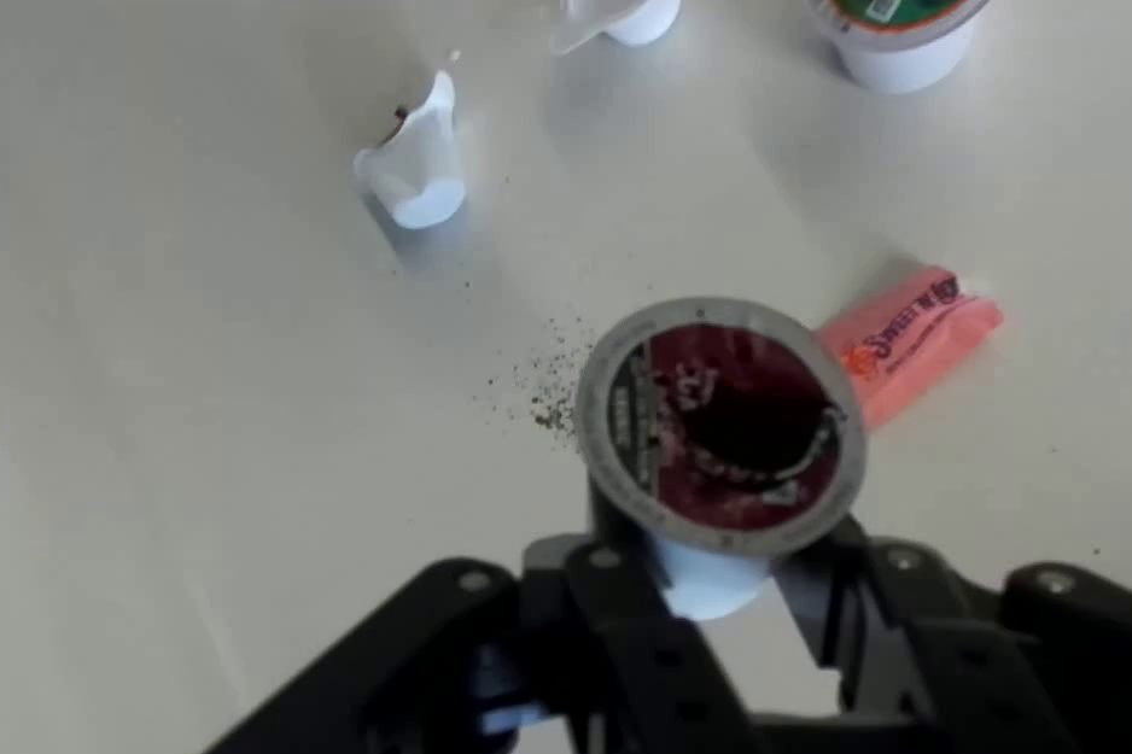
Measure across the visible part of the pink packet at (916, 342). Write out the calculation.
Physical size: about 3.0 cm
Opposite edges: (879, 290), (940, 377)
Size in the image = sqrt((940 - 879)^2 + (377 - 290)^2) = 106 px
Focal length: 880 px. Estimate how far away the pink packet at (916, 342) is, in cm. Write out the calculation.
Distance from the camera = focal length * physical size / size in the image = 880 * 3.0 / 106 = 24.9 cm
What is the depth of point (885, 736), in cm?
9.5
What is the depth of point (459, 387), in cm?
31.1
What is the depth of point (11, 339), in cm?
39.8
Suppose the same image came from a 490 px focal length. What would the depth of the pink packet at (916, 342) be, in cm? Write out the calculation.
Distance from the camera = focal length * physical size / size in the image = 490 * 3.0 / 106 = 13.9 cm
